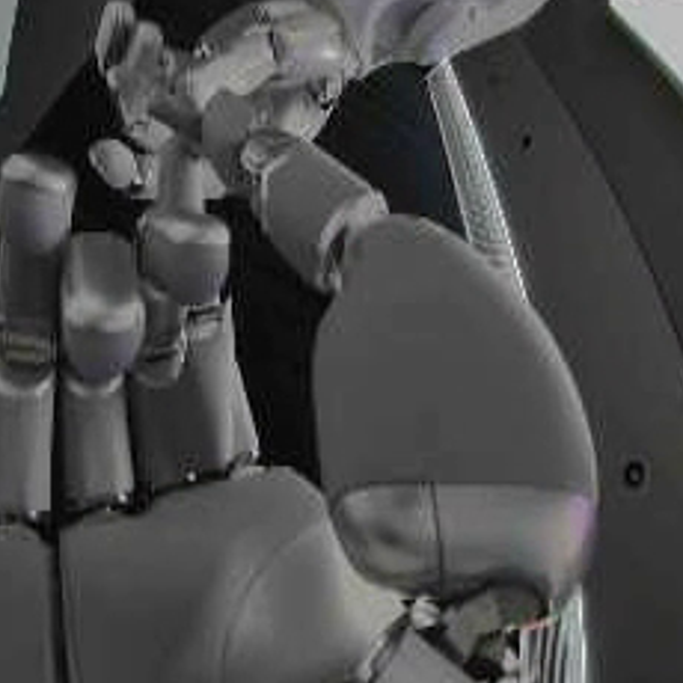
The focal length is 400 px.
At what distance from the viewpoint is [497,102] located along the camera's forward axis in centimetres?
236.8

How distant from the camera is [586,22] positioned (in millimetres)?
1848

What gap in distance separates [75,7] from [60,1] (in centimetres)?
5.3

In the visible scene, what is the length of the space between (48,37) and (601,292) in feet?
7.28

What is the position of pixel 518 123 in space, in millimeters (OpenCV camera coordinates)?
(1152, -1035, 2251)

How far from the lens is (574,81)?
6.353ft

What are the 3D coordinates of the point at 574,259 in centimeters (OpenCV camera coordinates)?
(123.6, -29.0, 193.1)

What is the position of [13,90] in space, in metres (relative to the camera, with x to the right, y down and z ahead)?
(-0.299, -0.176, 0.249)

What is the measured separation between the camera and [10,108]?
262mm

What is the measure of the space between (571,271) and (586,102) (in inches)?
30.38

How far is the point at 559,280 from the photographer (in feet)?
6.52

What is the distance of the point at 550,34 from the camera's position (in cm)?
204.0

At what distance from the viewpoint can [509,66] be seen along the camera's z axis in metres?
2.30

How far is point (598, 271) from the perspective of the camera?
1829 millimetres

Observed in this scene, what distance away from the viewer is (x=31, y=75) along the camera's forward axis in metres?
0.27

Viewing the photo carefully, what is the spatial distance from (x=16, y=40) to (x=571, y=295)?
2265 mm
